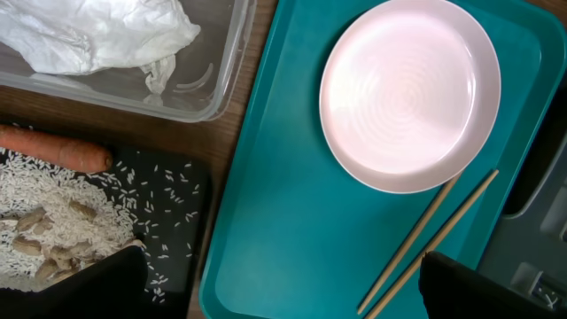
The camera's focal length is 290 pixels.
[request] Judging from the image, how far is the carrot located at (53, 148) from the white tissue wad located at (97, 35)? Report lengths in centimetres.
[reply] 10.4
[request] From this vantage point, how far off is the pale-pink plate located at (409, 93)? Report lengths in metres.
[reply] 0.292
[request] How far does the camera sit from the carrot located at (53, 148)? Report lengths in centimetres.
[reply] 24.3
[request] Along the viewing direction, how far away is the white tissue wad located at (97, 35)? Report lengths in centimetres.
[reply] 21.8
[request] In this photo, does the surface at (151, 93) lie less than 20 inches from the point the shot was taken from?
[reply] yes
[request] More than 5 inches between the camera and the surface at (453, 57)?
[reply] yes
